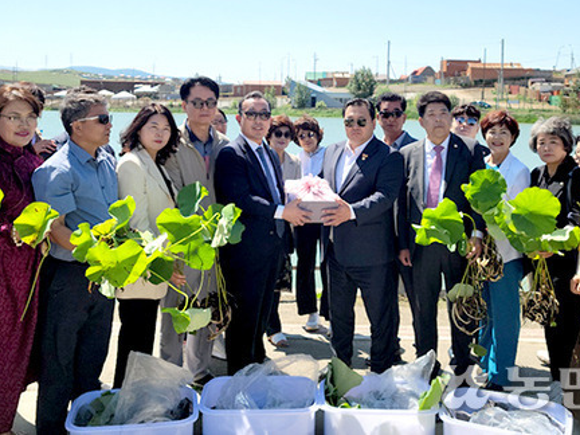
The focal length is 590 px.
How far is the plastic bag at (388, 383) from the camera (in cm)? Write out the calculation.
Edges: (344, 397), (434, 365)
Physical size ≈ 41.4 cm
Apparent size = sqrt((434 - 344)^2 + (397 - 365)^2) = 96 px
Distance = focal length * physical size / apparent size = 590 * 41.4 / 96 = 254.4 cm
